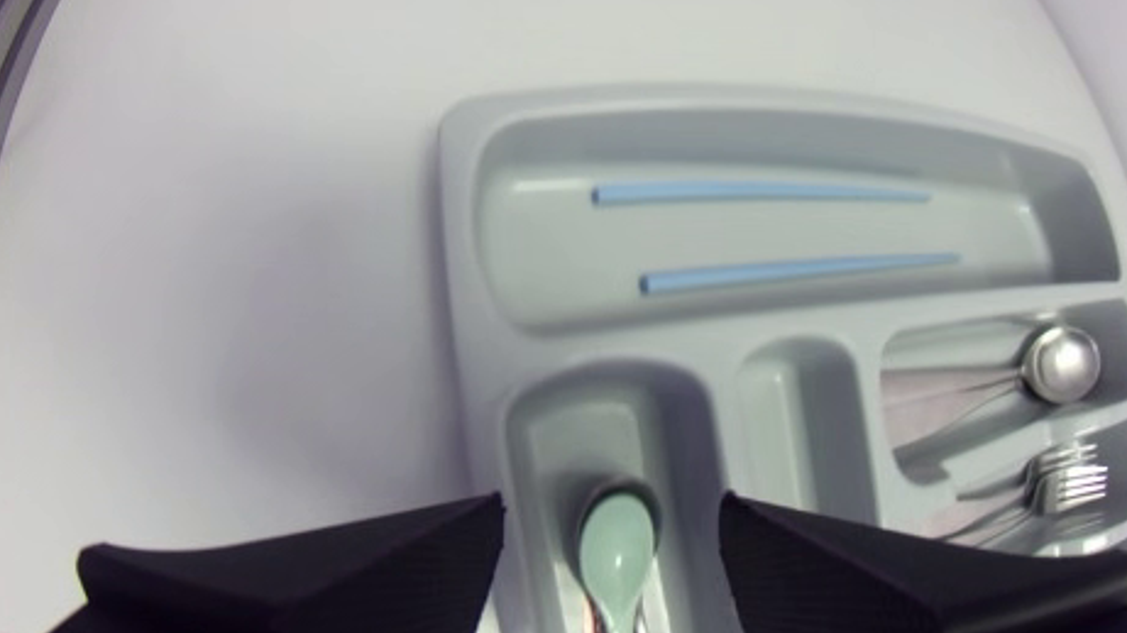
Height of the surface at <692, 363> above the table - 40 mm
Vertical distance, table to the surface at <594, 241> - 0 mm
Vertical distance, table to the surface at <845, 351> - 45 mm
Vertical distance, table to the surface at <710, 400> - 41 mm
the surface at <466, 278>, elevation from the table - 32 mm
